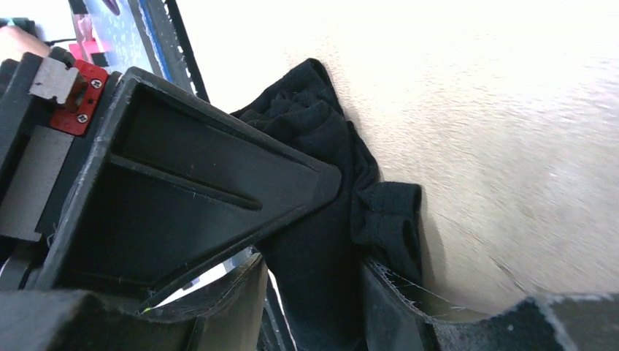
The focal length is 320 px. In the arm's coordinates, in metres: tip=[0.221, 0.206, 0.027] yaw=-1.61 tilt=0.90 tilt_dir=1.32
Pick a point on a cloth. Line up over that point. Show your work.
Cloth: pixel (310, 252)
Going straight down, the gripper lands at: (310, 257)
Offset right in the picture ~ 0.009 m
Offset up in the picture ~ 0.015 m
Picture right, in the arm's axes = (cos(yaw), sin(yaw)) = (cos(-1.61), sin(-1.61)) = (-0.039, -0.999)
Picture up, in the arm's axes = (-sin(yaw), cos(yaw)) = (0.999, -0.039)
Move = offset right * picture right + offset up * picture up = 0.009 * (-0.039, -0.999) + 0.015 * (0.999, -0.039) = (0.015, -0.010) m
Goal = tip + move = (0.221, 0.206) + (0.015, -0.010) = (0.236, 0.196) m
Length of the move = sqrt(0.015**2 + (-0.010)**2) = 0.018 m
Lined up already (within 0.02 m)? 0.018 < 0.02, so yes
